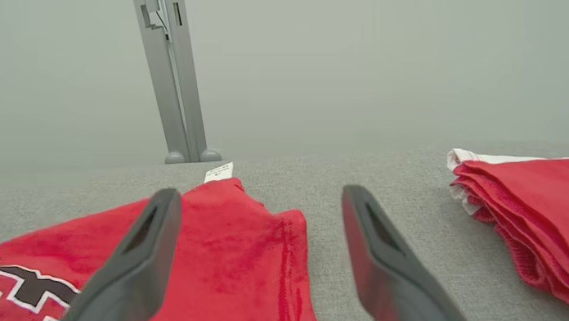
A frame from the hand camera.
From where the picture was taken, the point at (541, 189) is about 286 mm away.
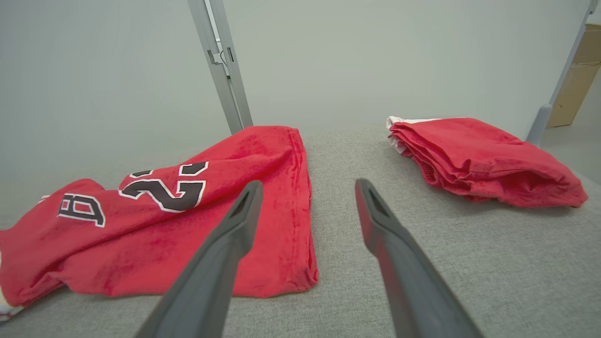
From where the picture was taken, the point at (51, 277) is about 186 mm away.
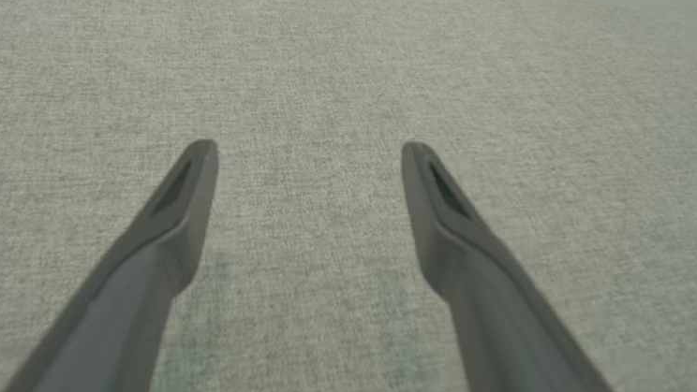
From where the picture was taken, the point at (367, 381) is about 120 mm away.
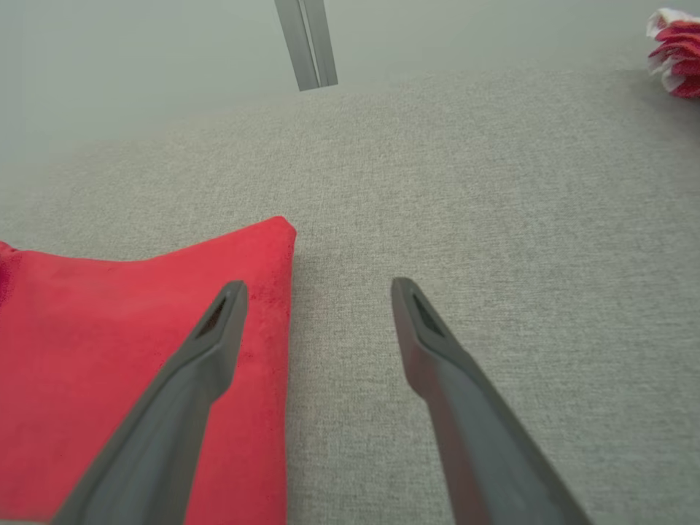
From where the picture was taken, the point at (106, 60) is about 623 mm away.
